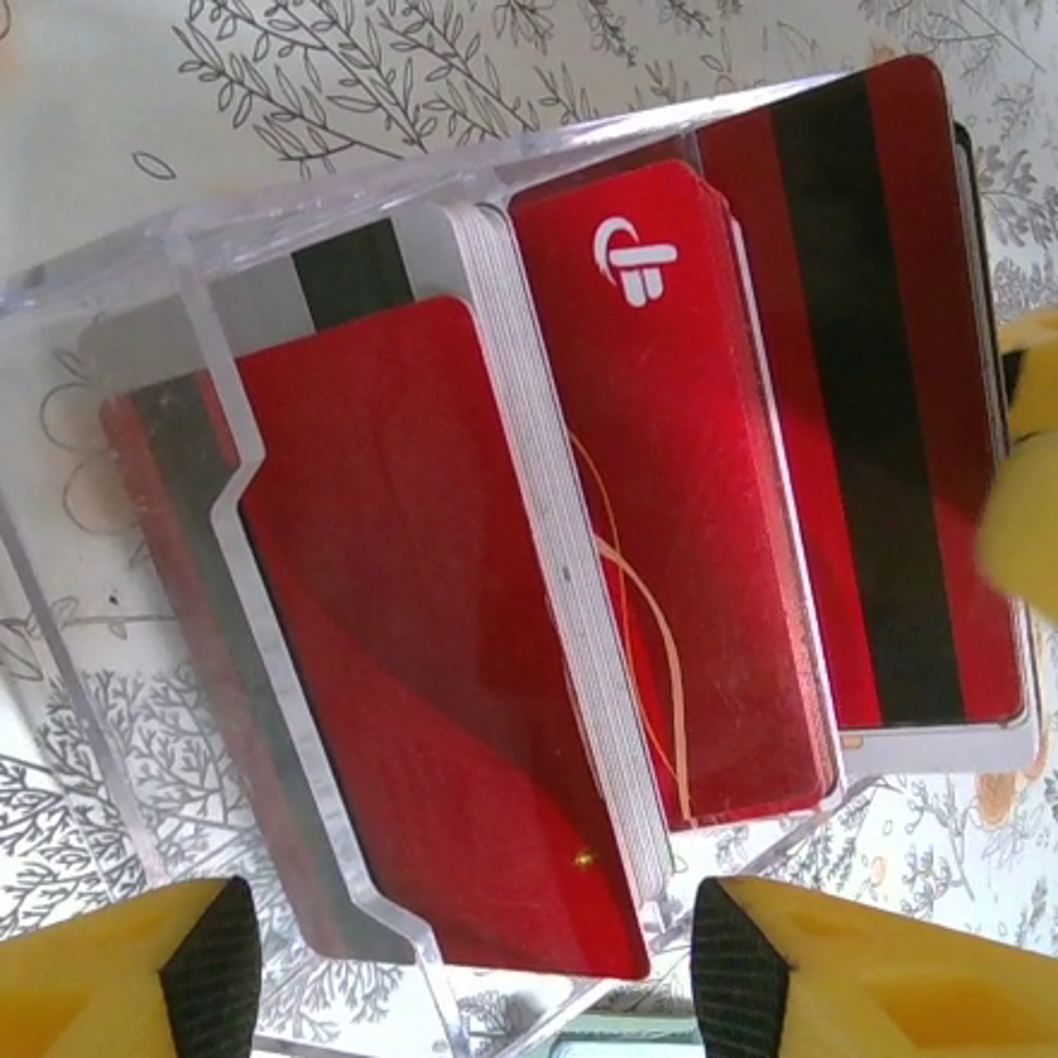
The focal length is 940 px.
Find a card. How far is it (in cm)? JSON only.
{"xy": [636, 277], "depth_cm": 11.0}
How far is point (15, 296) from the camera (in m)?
0.12
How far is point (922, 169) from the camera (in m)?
0.11
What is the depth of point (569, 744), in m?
0.11
